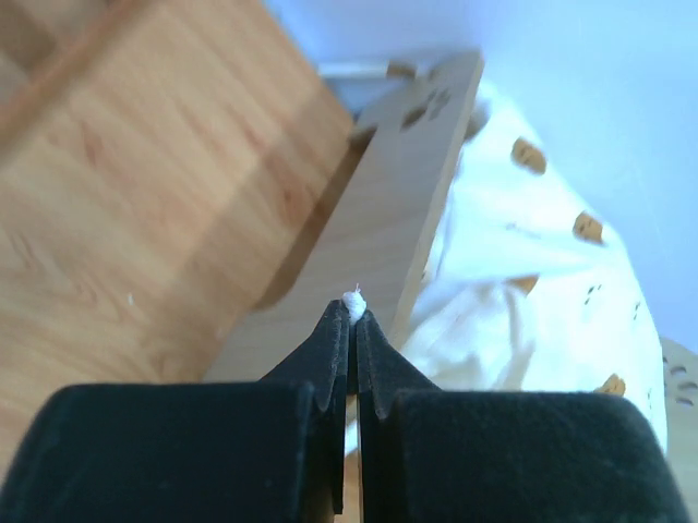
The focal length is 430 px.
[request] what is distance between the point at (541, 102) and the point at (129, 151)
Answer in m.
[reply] About 0.397 metres
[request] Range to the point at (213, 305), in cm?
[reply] About 30.2 centimetres
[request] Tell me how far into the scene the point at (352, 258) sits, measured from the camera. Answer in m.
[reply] About 0.276 metres
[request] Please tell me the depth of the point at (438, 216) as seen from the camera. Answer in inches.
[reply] About 10.5 inches
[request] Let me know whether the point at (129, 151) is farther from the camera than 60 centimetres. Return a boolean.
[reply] False
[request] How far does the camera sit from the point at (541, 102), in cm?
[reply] About 44.7 centimetres
